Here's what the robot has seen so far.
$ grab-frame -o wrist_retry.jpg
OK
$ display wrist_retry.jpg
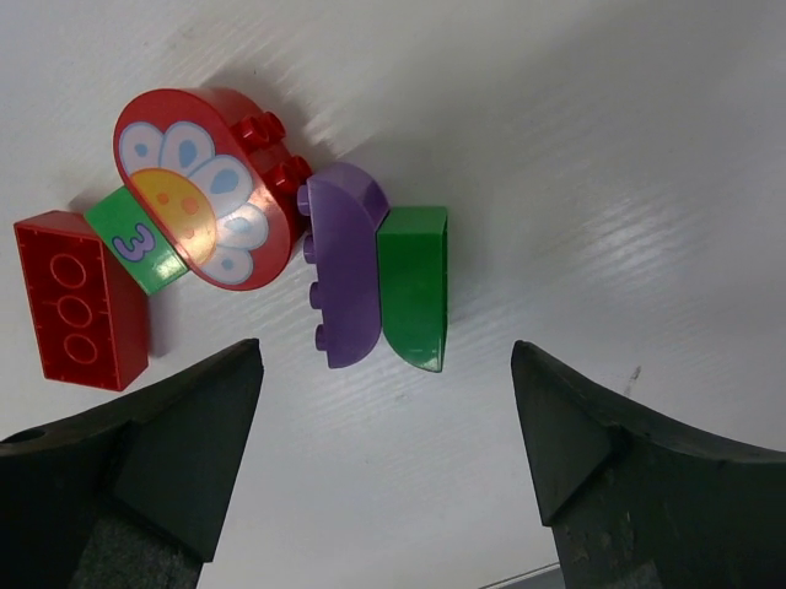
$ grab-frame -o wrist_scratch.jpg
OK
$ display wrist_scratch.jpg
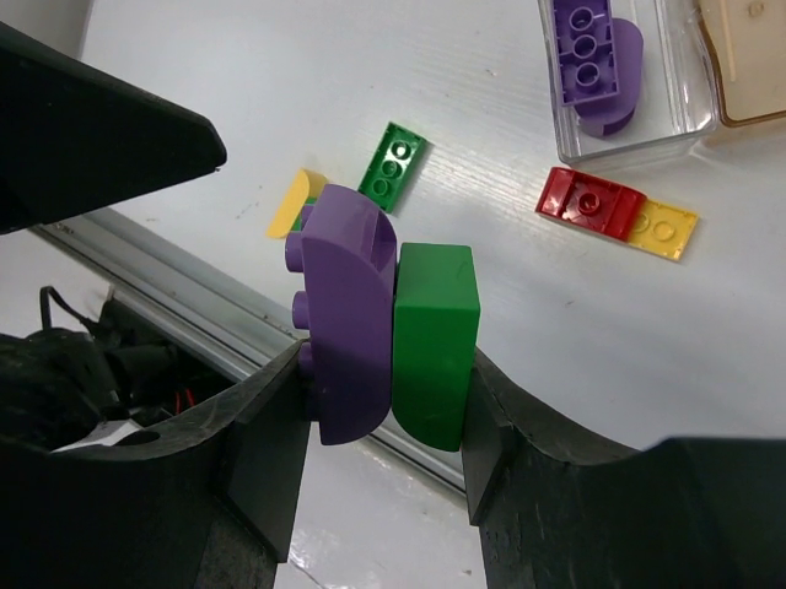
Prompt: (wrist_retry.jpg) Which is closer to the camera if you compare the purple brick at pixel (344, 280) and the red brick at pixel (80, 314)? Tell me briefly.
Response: The purple brick, it seems.

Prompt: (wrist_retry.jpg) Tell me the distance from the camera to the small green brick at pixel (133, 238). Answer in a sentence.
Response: The camera is 5.9 inches from the small green brick at pixel (133, 238).

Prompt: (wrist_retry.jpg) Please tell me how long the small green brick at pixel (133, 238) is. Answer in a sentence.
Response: I make the small green brick at pixel (133, 238) about 1.2 inches.

